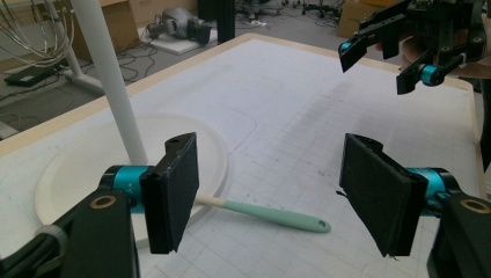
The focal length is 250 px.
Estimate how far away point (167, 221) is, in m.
0.071
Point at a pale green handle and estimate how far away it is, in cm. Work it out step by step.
Position in the image: (297, 220)
Edges: (224, 202), (330, 228)
Apparent size = sqrt((330 - 224)^2 + (228 - 202)^2) = 109 px
Actual size: about 10.6 cm
Distance from the camera = focal length * actual size / apparent size = 250 * 10.6 / 109 = 24.3 cm
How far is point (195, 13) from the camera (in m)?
3.219
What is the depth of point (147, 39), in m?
2.470
